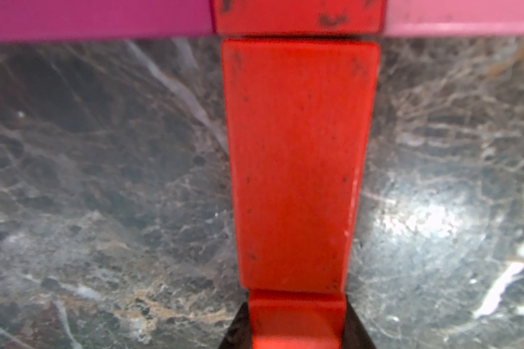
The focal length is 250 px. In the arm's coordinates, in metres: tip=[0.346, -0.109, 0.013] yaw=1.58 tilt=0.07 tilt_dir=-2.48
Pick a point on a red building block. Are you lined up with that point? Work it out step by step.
Red building block: at (296, 327)
Going straight down, the gripper lands at: (295, 314)
Offset right in the image ≈ 0.001 m
Offset up in the image ≈ 0.011 m, ignoring height (the point only appears below the landing spot because of the viewpoint)
Image right, in the arm's axes = (cos(yaw), sin(yaw)) = (cos(1.58), sin(1.58)) = (-0.009, 1.000)
Image up, in the arm's axes = (-sin(yaw), cos(yaw)) = (-1.000, -0.009)
Move = offset right * image right + offset up * image up = 0.001 * (-0.009, 1.000) + 0.011 * (-1.000, -0.009) = (-0.011, 0.001) m
Goal = tip + move = (0.346, -0.109) + (-0.011, 0.001) = (0.335, -0.108) m
Distance to move = sqrt((-0.011)^2 + 0.001^2) = 0.011 m
Lined up (within 0.02 m)? 0.011 < 0.02, so yes
